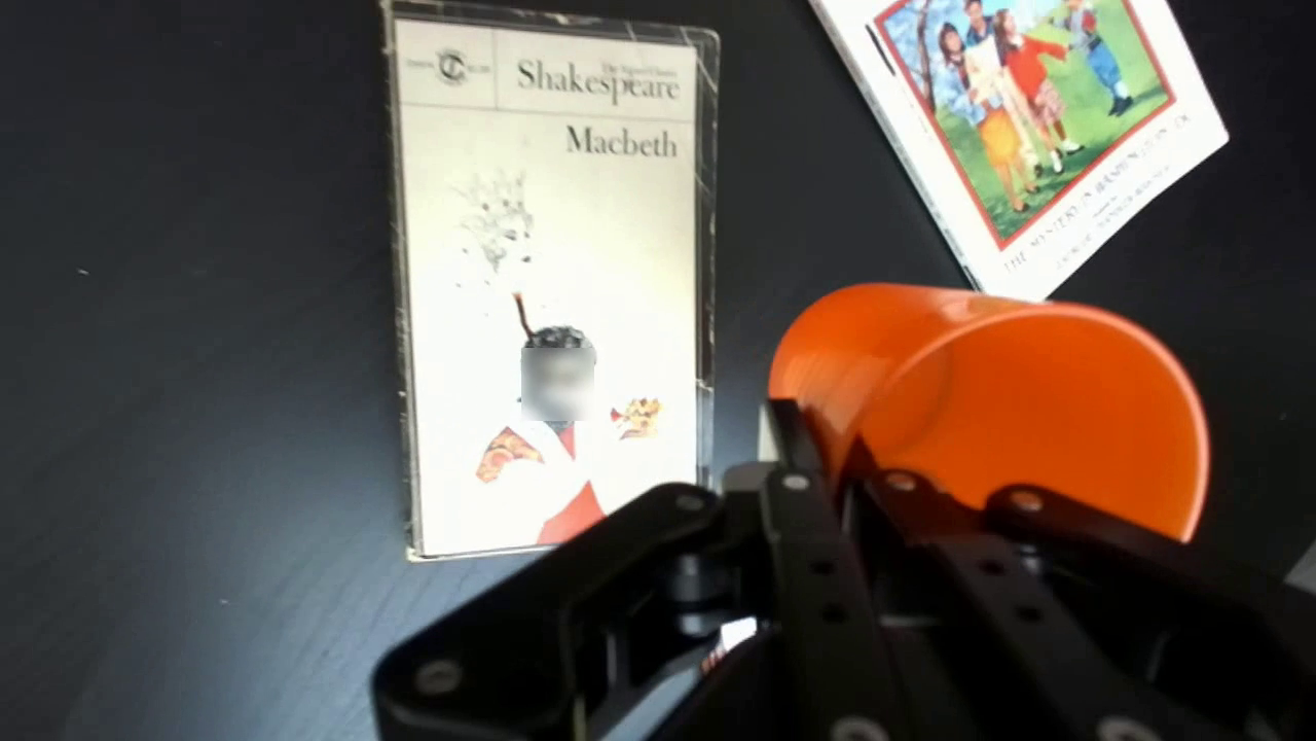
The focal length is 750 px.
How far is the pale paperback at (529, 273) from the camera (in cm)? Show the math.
Actual size ≈ 10.7 cm
Edge pixels: (396, 280), (714, 264)
Size in the image = √((714 − 396)² + (280 − 264)²) = 318 px
Distance = focal length × actual size ÷ size in the image = 750 × 10.7 ÷ 318 = 25.2 cm
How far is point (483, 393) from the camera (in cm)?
25.2
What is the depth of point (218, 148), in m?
0.230
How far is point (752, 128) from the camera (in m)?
0.283
